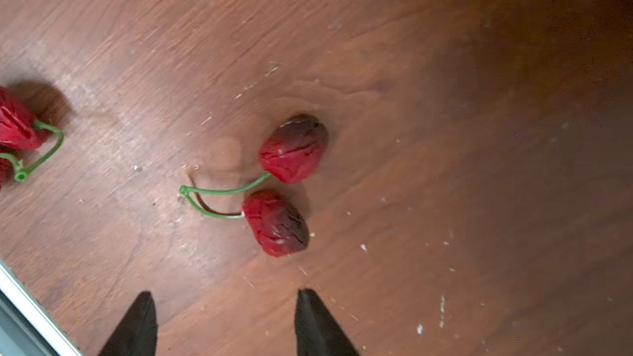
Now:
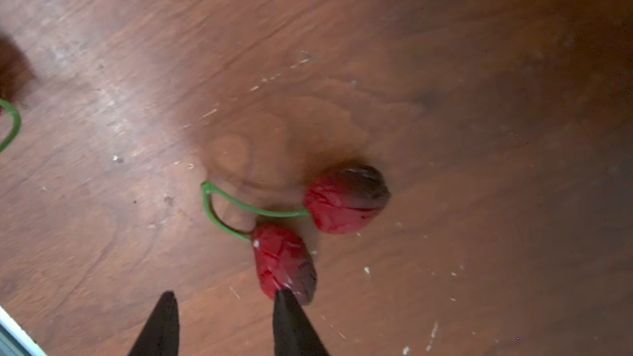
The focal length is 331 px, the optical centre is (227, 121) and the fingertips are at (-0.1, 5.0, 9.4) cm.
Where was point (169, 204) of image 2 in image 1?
[182, 203]
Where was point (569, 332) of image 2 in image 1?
[579, 294]
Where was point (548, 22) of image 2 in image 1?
[465, 11]
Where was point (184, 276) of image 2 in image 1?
[202, 269]
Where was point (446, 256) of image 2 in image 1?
[434, 226]
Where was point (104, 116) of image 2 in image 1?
[124, 134]
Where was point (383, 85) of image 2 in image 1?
[341, 79]
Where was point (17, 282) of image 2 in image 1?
[62, 290]
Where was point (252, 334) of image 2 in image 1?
[270, 324]
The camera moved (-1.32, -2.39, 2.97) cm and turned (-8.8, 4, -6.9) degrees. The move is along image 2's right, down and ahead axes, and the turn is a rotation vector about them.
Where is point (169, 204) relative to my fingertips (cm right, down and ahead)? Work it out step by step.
In image 1: (182, 203)
Lens distortion: small
With the camera's turn undone = (182, 203) rotated by (8.8, -4, 6.9) degrees = (153, 144)
Disparity in y = 144 − 204 = -60 px
Pixels from centre = 144 − 121 = 23 px
Depth = (focal length × move down − pixels from centre × move ahead) ÷ disparity = (331 × (-2.39) − 23 × 2.97) ÷ (-60) = (-791.09 − 68.31) ÷ (-60) = -859.4 ÷ (-60) = 14.3 cm
Right of the camera ≈ -2.5 cm
Down from the camera ≈ 3.4 cm
Offset = (right, down, depth) − fingertips = (-2.5, 3.4, 14.3) − (-0.1, 5.0, 9.4) = (-2.4, -1.6, 4.9) cm
Between the fingers? no
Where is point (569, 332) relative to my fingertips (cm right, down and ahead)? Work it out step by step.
In image 1: (579, 294)
Lens distortion: small
With the camera's turn undone = (579, 294) rotated by (8.8, -4, 6.9) degrees = (495, 259)
Disparity in x = 495 − 569 = -74 px
Pixels from centre = 495 − 227 = 268 px
Depth = (focal length × move right − pixels from centre × move ahead) ÷ disparity = (331 × (-1.32) − 268 × 2.97) ÷ (-74) = (-436.92 − 795.96) ÷ (-74) = -1232.88 ÷ (-74) = 16.7 cm
Right of the camera ≈ 17.4 cm
Down from the camera ≈ 10.0 cm
Offset = (right, down, depth) − fingertips = (17.4, 10.0, 16.7) − (-0.1, 5.0, 9.4) = (17.5, 5.0, 7.3) cm
Between the fingers? no
